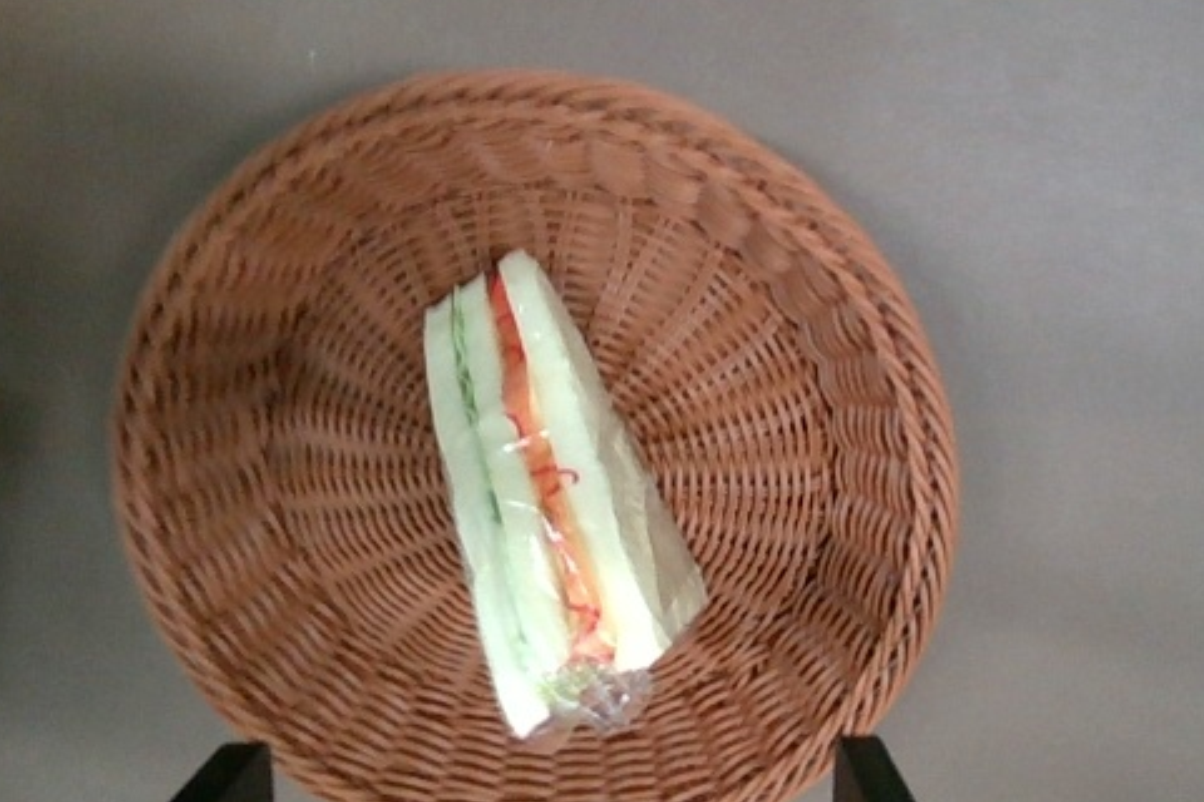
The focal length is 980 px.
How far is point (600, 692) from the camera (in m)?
0.266
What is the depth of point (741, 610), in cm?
38.9
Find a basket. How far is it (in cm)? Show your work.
Location: (756, 339)
Opposite edges: (116, 468), (954, 468)
Apparent size = 954 - 116 = 838 px
True size ≈ 28.9 cm
Depth = focal length × true size / apparent size = 980 × 28.9 / 838 = 33.8 cm
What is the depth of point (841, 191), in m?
0.359
